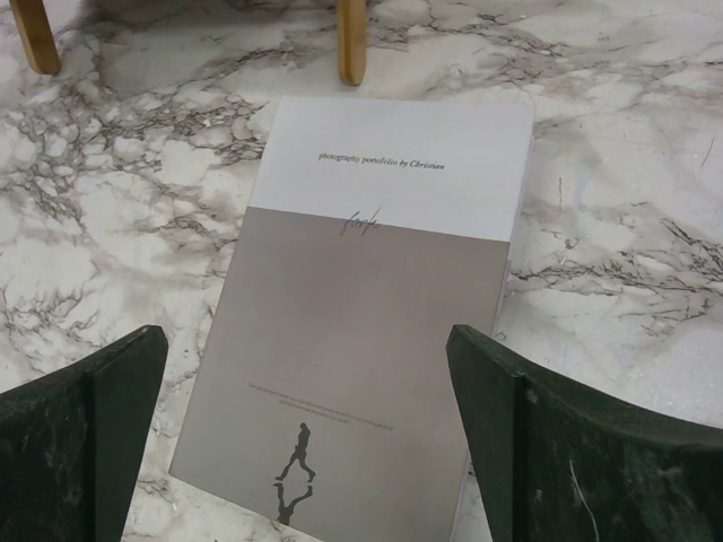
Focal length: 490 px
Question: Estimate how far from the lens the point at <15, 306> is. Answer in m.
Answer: 0.420 meters or so.

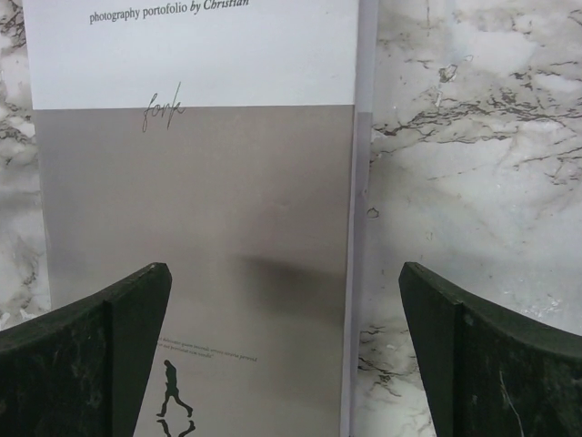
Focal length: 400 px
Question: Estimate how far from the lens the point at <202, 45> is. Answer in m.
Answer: 0.169 meters or so.

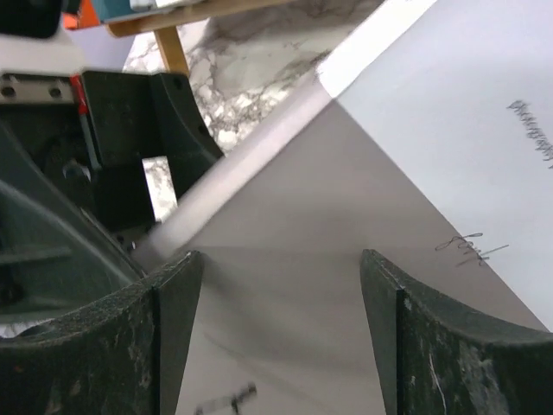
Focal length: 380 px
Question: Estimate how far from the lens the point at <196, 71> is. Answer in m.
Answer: 0.529 meters or so.

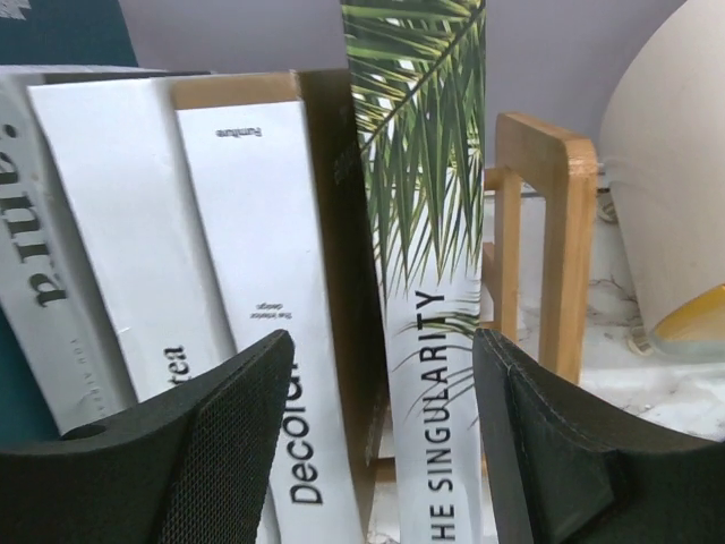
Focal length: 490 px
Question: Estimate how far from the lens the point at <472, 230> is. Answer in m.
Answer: 0.160 meters or so.

